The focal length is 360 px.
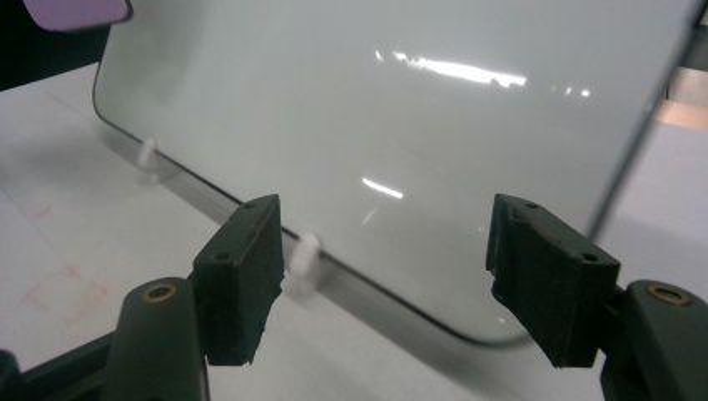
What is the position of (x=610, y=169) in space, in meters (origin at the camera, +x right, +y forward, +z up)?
(0.094, 0.132, 0.011)

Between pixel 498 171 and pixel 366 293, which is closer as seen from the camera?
pixel 498 171

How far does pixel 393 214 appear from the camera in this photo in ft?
0.564

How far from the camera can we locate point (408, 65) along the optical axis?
175 mm

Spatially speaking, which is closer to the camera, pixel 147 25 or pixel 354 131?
pixel 354 131

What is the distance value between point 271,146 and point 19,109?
373mm

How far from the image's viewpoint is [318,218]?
0.192m

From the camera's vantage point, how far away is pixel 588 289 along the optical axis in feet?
0.224

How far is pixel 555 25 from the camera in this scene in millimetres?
144

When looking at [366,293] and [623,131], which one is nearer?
[623,131]

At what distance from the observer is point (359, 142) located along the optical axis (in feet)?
0.604

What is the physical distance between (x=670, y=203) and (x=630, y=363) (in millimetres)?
243

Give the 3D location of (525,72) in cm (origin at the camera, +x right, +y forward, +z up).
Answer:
(7.1, 14.9, 5.3)

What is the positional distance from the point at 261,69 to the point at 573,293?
0.209m

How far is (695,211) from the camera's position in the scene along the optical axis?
0.768 feet

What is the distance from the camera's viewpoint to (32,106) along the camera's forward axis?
0.402 meters

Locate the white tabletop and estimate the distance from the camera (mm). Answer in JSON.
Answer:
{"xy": [75, 251], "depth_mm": 237}

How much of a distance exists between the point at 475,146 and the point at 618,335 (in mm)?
103
